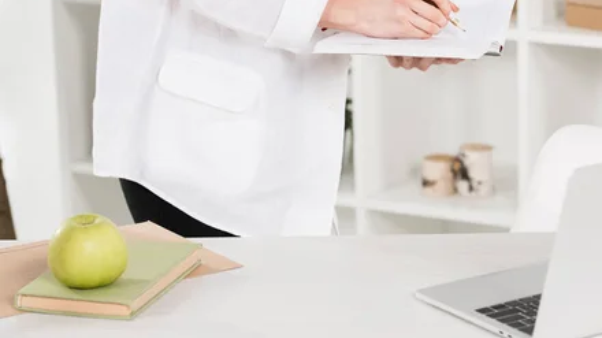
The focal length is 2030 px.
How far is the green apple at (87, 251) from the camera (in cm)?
237.7
